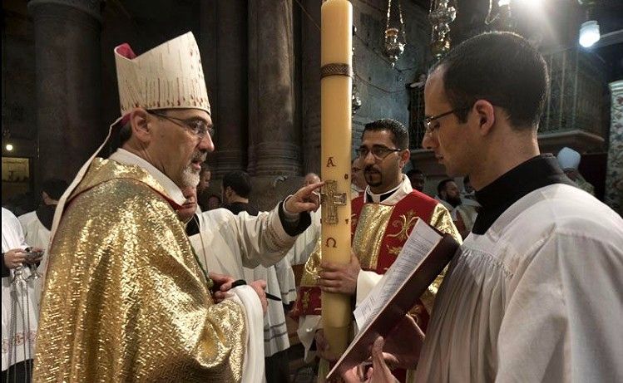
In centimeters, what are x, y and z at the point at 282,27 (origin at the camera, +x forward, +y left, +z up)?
(572, 44, 250)

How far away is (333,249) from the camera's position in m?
1.45

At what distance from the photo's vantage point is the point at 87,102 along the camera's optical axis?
6797 millimetres

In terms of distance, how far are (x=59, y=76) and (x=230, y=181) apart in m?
4.72

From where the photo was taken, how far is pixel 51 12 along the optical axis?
6352 mm

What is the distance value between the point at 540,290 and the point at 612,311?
123 millimetres

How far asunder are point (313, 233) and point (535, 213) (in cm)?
339

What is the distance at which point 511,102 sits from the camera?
93 centimetres

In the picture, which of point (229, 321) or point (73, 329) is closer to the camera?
point (73, 329)

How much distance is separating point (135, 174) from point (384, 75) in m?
7.32

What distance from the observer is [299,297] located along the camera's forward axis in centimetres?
228

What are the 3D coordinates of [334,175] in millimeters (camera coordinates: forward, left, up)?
(1415, -87, 59)

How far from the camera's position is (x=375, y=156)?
232cm

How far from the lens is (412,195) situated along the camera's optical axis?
7.55 feet

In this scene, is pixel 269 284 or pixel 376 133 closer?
pixel 376 133

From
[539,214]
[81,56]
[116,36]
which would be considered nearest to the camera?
[539,214]

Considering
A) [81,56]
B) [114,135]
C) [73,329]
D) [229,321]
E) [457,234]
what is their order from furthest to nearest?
[81,56]
[457,234]
[114,135]
[229,321]
[73,329]

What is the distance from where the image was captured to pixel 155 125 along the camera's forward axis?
143cm

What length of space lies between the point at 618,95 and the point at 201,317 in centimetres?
707

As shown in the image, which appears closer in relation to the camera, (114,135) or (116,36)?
(114,135)

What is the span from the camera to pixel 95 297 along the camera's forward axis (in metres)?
1.05

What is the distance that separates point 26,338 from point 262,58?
178 inches

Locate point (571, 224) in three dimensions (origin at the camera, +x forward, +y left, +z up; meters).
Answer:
(0.76, -0.52, -0.07)
